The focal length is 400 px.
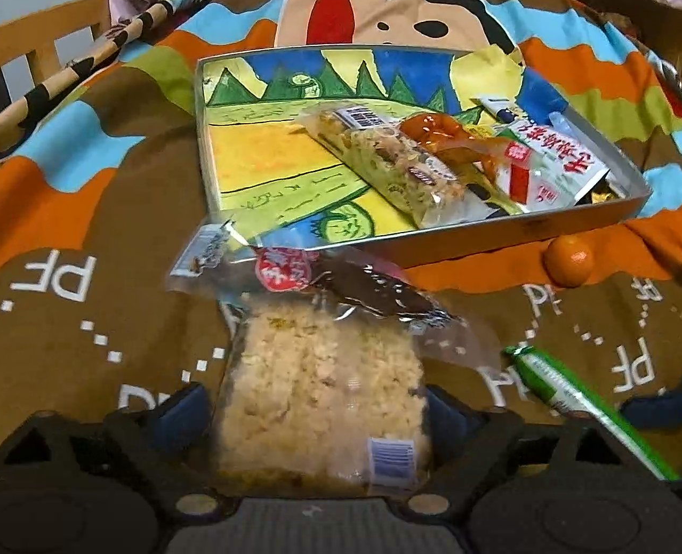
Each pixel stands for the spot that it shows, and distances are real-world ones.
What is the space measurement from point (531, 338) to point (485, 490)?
0.435ft

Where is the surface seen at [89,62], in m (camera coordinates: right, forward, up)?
(-0.251, 0.300, 0.226)

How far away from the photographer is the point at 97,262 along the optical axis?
13.9cm

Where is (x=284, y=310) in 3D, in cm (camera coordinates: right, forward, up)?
(-2.3, 15.7, -1.3)

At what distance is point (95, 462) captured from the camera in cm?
7.1

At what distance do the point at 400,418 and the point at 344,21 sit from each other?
0.425m

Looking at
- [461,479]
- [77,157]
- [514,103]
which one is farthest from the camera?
[514,103]

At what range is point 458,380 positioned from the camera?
151 mm

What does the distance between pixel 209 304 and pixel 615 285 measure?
0.235 metres

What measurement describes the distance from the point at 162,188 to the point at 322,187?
10.6 centimetres

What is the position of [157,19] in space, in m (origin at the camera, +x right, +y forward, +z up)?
(-0.231, 0.394, 0.342)

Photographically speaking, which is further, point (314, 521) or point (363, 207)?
point (363, 207)

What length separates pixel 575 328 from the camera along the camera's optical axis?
0.625 feet

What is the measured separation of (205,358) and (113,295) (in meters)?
0.045

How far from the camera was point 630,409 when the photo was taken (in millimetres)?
145

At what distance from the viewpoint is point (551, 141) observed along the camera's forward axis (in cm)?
26.5

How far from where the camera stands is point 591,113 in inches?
14.01

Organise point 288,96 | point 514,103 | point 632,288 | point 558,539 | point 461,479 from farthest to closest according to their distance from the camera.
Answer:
point 514,103
point 288,96
point 632,288
point 461,479
point 558,539

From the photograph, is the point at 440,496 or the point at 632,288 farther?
the point at 632,288

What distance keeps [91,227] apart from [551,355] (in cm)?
22.2

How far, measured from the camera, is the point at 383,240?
188mm

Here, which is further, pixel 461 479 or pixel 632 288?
pixel 632 288

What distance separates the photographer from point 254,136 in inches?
11.14
